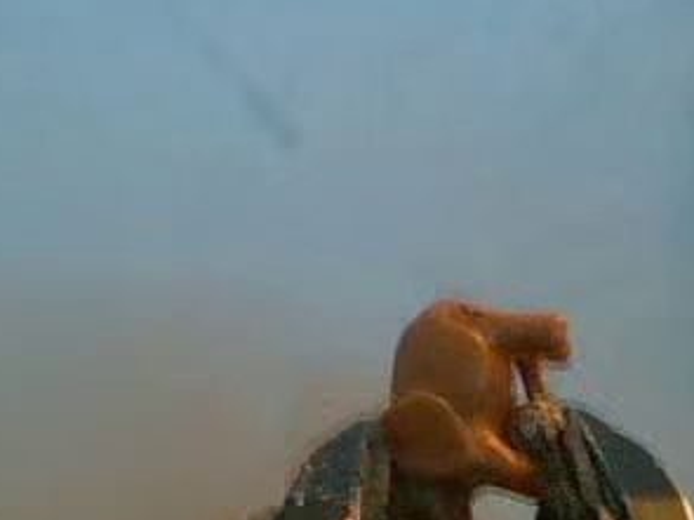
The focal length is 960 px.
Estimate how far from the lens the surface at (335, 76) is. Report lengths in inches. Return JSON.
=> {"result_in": 6}
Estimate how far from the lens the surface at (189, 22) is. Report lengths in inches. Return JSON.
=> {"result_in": 6}
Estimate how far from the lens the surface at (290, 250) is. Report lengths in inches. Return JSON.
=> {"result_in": 6}
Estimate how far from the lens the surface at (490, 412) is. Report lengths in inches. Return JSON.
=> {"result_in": 4}
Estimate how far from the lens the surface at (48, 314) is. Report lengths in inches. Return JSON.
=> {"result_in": 6}
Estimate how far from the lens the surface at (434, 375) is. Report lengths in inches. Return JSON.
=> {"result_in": 4}
